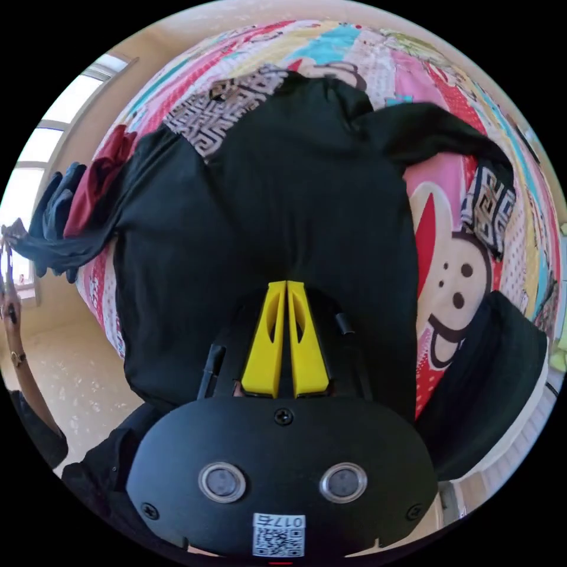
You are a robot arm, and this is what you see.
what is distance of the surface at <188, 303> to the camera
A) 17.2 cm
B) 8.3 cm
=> A
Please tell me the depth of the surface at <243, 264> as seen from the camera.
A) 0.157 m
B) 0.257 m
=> A
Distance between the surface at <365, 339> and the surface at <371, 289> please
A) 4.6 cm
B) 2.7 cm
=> A
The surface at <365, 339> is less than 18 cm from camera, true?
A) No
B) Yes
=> B
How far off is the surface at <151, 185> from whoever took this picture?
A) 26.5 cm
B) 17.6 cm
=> B
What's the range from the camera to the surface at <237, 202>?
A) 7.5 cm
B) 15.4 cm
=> B
